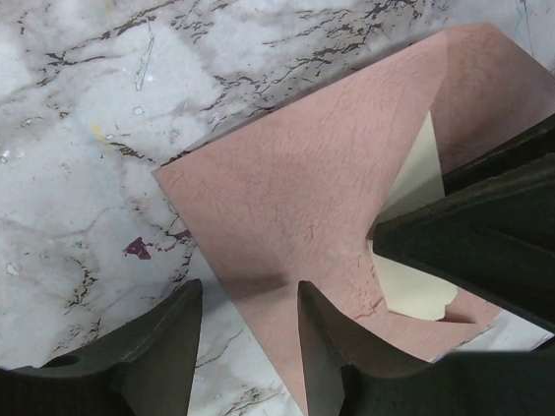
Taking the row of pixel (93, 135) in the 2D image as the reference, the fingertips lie below it.
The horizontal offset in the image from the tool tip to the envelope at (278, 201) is 1 cm to the right.
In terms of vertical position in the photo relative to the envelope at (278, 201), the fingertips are further down.
